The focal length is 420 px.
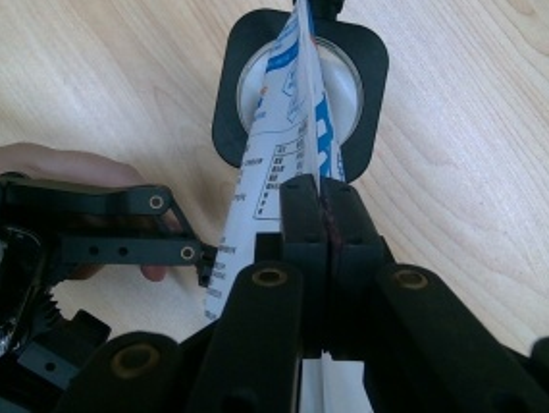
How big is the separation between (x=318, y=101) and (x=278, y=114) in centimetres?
2.1

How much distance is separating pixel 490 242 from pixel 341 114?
0.494 feet

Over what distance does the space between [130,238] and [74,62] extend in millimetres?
168

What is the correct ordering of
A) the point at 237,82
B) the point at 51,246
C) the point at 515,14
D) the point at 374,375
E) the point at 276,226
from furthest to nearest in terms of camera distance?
the point at 515,14, the point at 237,82, the point at 51,246, the point at 276,226, the point at 374,375

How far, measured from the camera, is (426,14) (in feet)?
0.856

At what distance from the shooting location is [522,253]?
27.0 cm

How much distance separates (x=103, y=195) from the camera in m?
0.156

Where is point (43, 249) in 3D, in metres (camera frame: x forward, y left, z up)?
(0.153, 0.084, -0.016)

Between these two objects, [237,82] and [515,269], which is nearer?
[237,82]

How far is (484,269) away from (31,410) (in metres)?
0.256

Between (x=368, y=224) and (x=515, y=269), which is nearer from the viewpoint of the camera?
(x=368, y=224)

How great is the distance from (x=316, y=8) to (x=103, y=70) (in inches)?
6.12

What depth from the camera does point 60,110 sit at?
27.2cm

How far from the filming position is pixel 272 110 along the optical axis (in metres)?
0.144

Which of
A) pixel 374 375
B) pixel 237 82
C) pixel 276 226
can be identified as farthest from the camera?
pixel 237 82

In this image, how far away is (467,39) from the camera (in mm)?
261

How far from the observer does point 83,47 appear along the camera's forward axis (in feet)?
0.882

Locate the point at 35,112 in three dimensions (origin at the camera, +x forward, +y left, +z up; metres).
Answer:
(0.273, 0.156, 0.061)

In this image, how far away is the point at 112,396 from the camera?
50 millimetres

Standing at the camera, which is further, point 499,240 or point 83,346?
point 499,240

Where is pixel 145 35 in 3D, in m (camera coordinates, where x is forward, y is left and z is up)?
(0.267, 0.083, 0.110)

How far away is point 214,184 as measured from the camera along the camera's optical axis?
272 millimetres

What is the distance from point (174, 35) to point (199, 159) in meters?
0.081
